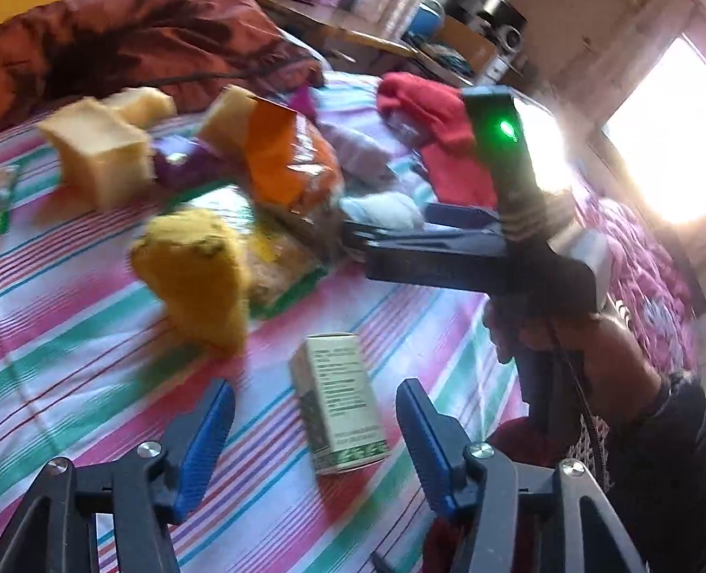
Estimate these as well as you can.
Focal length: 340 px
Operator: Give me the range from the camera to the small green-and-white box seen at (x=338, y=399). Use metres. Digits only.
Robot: 0.159
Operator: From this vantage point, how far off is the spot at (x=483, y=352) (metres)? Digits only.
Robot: 0.277
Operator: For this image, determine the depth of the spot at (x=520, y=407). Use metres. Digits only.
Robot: 0.264
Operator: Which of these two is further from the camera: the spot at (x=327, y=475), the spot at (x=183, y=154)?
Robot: spot at (x=183, y=154)
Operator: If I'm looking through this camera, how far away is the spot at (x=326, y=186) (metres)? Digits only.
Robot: 0.226
